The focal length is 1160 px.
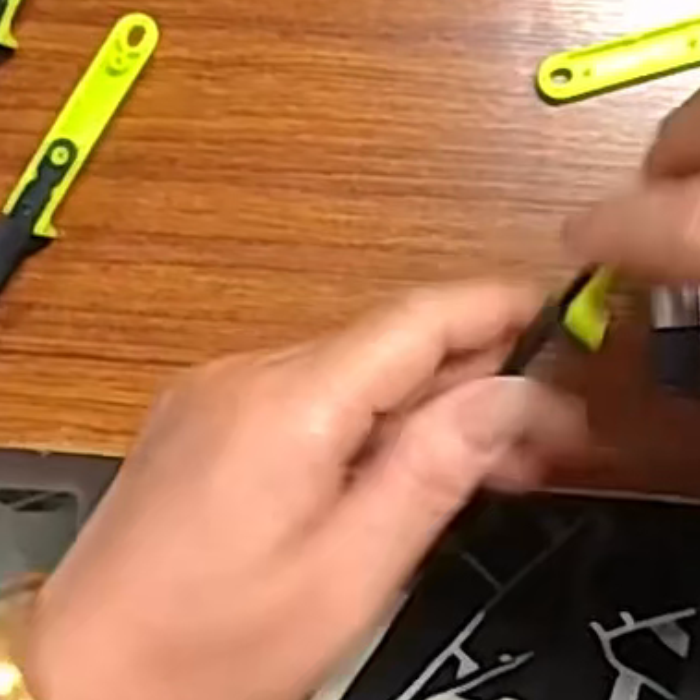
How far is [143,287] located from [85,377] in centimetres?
3.4

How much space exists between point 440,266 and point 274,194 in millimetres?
59

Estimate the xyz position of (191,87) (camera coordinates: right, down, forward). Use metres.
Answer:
(-0.052, -0.086, 0.379)

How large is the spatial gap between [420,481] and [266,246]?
0.133 meters

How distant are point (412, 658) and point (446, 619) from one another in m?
0.021

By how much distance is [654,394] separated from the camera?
0.356 m

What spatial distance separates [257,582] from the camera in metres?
0.253

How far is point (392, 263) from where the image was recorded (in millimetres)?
373

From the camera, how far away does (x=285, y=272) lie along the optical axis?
375 millimetres

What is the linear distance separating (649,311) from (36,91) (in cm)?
21.2

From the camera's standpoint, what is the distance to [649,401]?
35.6 centimetres

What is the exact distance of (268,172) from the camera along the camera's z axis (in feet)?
1.240

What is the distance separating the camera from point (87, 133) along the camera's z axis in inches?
14.60

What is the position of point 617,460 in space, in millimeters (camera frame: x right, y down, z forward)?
(82, 34, 357)

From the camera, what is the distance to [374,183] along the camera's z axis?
1.230 feet

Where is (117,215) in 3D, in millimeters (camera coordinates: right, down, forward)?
(-76, -44, 381)

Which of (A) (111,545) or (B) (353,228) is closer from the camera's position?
(A) (111,545)

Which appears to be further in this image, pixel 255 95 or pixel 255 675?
pixel 255 95

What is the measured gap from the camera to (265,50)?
1.243 feet

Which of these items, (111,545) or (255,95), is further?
(255,95)

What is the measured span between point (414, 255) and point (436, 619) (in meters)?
0.187
